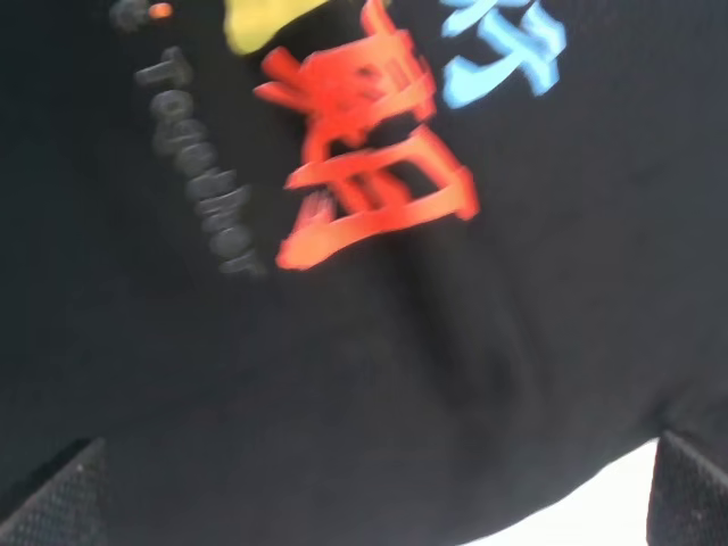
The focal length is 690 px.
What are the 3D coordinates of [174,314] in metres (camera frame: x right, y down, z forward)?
(-0.063, 0.013, 0.227)

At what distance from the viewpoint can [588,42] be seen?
0.231 metres

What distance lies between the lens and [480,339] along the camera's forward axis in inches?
9.85

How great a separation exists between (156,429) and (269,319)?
5.3 cm

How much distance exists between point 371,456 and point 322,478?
0.019 meters

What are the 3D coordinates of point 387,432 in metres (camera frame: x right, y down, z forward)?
(0.007, 0.057, 0.249)

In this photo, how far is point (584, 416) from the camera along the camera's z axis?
267 mm

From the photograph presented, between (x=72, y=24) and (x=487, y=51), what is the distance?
127 mm

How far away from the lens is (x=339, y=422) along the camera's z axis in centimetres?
24.4

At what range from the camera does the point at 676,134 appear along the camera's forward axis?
0.801ft

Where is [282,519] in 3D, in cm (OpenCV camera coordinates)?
(-3.0, 8.7, 24.8)

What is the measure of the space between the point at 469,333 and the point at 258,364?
0.075m

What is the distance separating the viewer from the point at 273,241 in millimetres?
227

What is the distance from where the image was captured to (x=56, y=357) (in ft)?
0.729

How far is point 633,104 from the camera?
0.239 meters

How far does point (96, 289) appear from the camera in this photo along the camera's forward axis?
0.725 feet

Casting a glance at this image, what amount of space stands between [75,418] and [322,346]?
8.3 cm

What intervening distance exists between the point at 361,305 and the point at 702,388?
141mm
